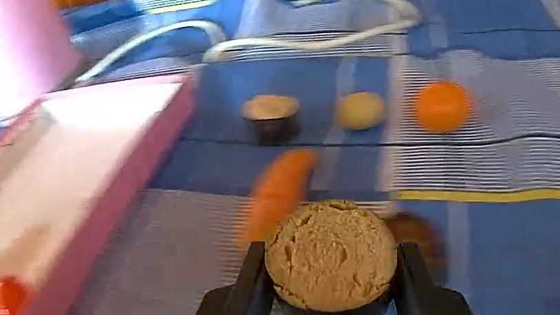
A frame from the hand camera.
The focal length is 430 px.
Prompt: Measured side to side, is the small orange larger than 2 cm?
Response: Yep

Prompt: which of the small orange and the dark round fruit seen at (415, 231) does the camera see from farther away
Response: small orange

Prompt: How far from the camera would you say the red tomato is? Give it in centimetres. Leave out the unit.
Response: 17

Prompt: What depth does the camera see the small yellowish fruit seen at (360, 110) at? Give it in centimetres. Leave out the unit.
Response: 28

